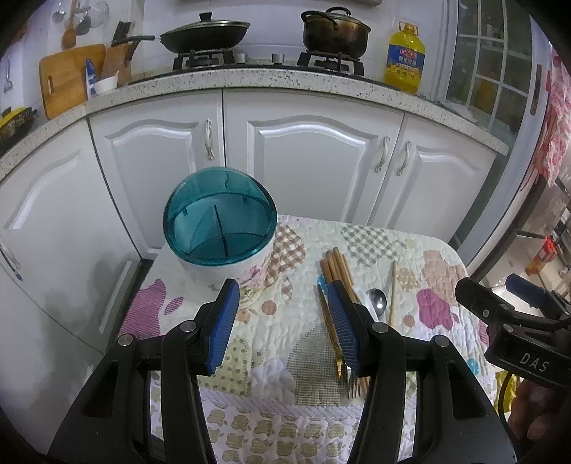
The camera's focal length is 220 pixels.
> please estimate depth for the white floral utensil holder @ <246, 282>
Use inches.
9in.
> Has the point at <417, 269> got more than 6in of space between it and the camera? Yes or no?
Yes.
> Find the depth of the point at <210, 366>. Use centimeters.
6cm.
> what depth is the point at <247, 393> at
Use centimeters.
19cm.
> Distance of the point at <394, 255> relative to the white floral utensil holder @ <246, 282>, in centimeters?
27cm.
